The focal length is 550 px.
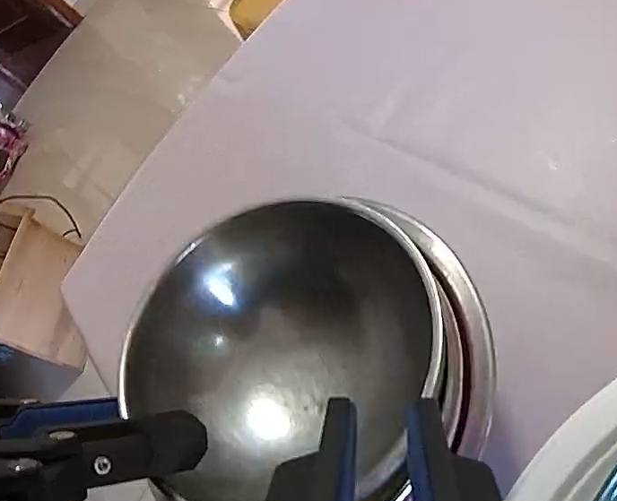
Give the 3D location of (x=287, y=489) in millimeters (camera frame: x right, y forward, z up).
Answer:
(-5, 91, -42)

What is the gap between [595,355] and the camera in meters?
0.188

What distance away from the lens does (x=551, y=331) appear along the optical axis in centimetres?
20.1

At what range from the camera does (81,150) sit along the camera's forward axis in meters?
2.031

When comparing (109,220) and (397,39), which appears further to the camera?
(109,220)

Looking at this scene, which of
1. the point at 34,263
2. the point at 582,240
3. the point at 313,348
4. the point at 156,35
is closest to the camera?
the point at 313,348

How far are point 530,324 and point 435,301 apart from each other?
0.262 feet

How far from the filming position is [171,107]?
6.049 feet

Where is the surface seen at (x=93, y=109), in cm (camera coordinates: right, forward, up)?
(-91.3, 213.6, 58.9)

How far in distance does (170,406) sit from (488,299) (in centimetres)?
13.4

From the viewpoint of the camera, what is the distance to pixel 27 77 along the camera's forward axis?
281.3cm

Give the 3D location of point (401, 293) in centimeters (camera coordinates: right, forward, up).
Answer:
(2.8, 16.6, -1.3)

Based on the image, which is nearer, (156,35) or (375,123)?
(375,123)

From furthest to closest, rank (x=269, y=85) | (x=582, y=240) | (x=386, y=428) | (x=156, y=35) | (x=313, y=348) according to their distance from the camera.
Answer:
(x=156, y=35), (x=269, y=85), (x=582, y=240), (x=313, y=348), (x=386, y=428)

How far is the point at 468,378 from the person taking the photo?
0.478 ft

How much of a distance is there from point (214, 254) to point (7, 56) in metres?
3.867

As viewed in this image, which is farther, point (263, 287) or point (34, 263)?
point (34, 263)

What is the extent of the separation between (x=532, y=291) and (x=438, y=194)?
6.8 cm

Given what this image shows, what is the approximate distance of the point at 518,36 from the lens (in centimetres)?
27.2

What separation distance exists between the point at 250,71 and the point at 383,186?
15.9 centimetres

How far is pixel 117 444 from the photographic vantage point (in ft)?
0.455

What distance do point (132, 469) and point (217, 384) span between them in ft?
0.172

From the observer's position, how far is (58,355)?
1405 mm
